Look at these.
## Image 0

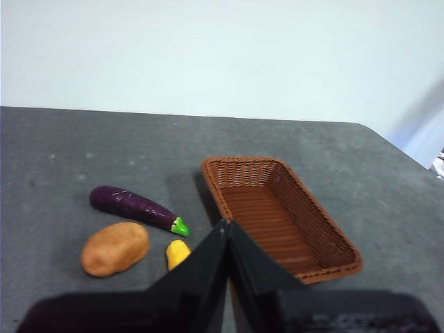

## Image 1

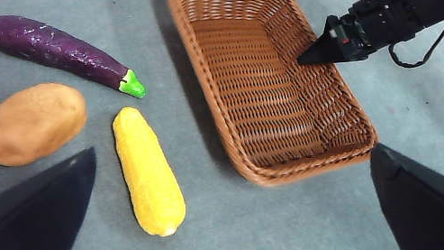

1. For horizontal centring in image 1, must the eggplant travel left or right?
Right.
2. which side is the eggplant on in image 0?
Left.
